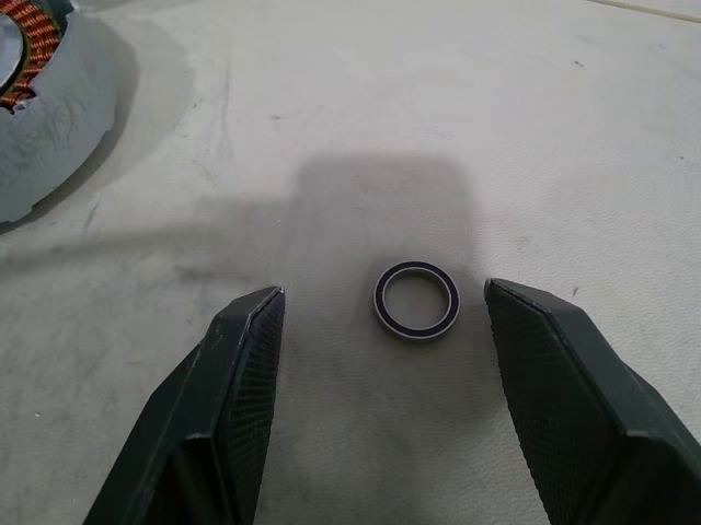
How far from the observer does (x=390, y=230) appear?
116 millimetres

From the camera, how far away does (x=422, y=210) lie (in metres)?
0.119

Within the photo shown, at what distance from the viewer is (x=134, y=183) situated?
0.124m

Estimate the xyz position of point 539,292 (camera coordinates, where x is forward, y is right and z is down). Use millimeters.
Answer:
(94, 43, 6)

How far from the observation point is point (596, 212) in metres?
0.117

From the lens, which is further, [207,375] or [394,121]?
[394,121]

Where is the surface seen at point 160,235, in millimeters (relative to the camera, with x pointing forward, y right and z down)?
(115, -49, -7)

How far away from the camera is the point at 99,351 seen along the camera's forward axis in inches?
3.91

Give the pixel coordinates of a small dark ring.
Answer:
[415, 300]

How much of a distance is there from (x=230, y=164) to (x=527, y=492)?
0.361ft

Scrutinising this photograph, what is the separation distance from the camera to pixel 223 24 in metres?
0.160

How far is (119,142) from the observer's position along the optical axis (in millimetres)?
131

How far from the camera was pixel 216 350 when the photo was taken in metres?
0.072

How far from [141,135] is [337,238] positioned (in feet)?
0.235

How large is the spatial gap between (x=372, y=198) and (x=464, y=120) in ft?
0.144

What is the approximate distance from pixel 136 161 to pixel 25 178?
3.1 centimetres

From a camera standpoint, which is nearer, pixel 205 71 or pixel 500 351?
pixel 500 351
